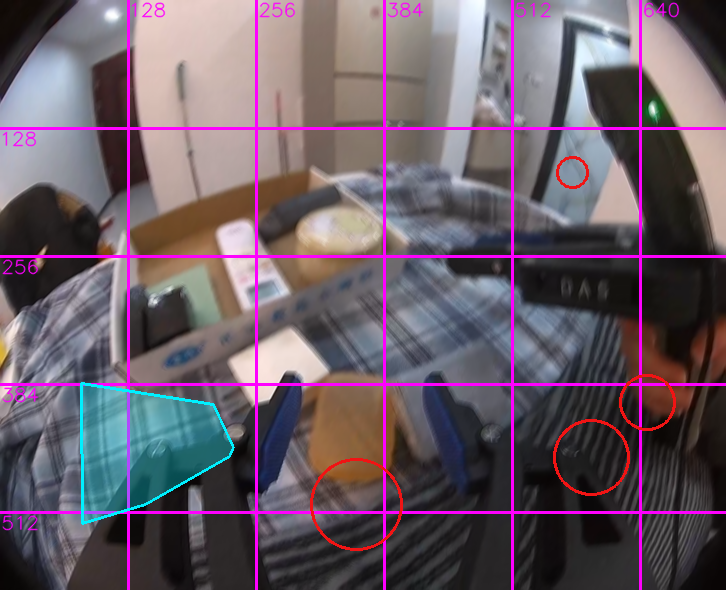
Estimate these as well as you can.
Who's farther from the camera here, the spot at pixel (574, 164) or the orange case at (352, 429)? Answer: spot at pixel (574, 164)
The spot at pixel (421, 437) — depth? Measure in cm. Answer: 13.2
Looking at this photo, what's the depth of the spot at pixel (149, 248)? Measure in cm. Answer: 24.1
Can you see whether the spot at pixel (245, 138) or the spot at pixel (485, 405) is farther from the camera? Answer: spot at pixel (245, 138)
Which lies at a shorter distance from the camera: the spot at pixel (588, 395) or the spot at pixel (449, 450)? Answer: spot at pixel (449, 450)
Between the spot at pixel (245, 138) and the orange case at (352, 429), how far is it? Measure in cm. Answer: 164.1
